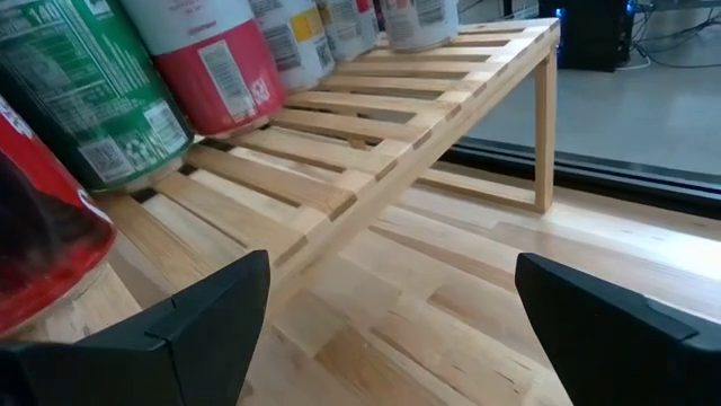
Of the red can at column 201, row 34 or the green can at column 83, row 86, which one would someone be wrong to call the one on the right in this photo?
the green can
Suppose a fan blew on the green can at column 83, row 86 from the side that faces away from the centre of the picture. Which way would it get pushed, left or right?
right
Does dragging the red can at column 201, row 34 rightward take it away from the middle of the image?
no
